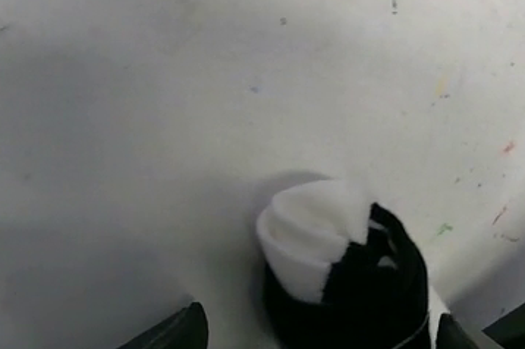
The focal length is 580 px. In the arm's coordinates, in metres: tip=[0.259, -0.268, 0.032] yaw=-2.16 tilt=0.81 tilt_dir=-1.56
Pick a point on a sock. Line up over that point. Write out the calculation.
Sock: pixel (346, 288)
Spot straight below the gripper: (316, 320)
Gap right in the image ~ 0.008 m
Gap up in the image ~ 0.008 m
Image right, in the arm's axes = (cos(yaw), sin(yaw)) = (cos(-2.16), sin(-2.16)) = (-0.556, -0.831)
Image up, in the arm's axes = (-sin(yaw), cos(yaw)) = (0.831, -0.556)
Move = gap right * image right + gap up * image up = 0.008 * (-0.556, -0.831) + 0.008 * (0.831, -0.556) = (0.002, -0.011) m
Goal = tip + move = (0.259, -0.268) + (0.002, -0.011) = (0.261, -0.279) m
Length of the move = sqrt(0.002**2 + (-0.011)**2) = 0.011 m
Lined up to begin with (within 0.02 m)? 0.011 < 0.02, so yes
